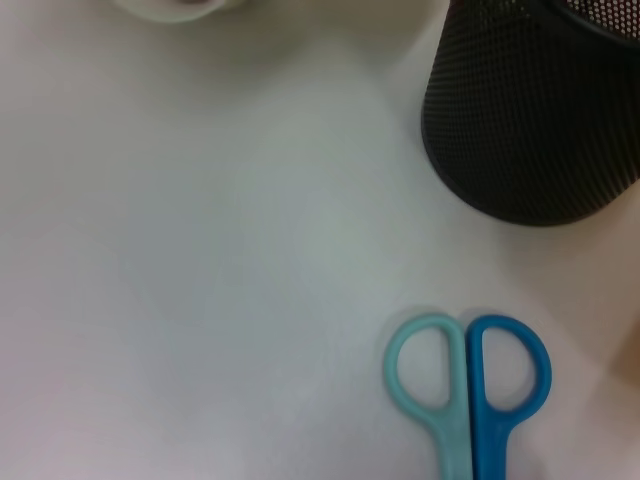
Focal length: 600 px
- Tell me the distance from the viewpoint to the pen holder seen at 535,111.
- about 15.0 cm
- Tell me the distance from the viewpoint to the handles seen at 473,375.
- about 19.3 cm
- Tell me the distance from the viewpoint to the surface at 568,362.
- about 19.7 cm
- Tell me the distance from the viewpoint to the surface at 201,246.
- about 21.0 cm
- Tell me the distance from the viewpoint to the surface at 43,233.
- about 21.2 cm
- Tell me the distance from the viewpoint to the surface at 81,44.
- about 23.4 cm
